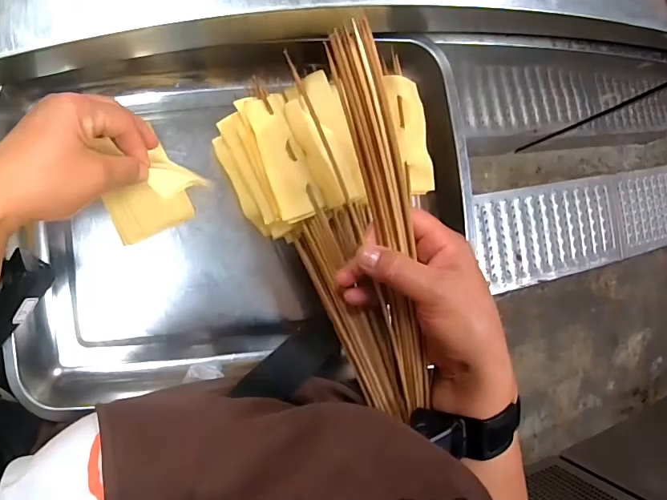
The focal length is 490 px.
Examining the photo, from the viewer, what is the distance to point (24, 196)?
22.7cm

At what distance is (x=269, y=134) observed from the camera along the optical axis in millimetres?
340

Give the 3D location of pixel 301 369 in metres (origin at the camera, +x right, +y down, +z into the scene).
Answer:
(-0.019, 0.081, 0.330)

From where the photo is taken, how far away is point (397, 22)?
0.402 m

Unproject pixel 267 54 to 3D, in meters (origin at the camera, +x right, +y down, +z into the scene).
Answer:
(-0.058, -0.199, 0.474)

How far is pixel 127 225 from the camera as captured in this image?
36.3cm

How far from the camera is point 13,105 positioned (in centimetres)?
31.4

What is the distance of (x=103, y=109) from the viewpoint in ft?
0.874

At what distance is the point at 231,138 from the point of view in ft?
1.178

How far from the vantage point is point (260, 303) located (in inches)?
16.59

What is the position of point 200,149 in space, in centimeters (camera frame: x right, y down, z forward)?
(-10.8, -8.4, 39.4)

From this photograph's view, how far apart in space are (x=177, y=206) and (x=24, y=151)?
0.154 m

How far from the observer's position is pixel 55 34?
0.271 metres
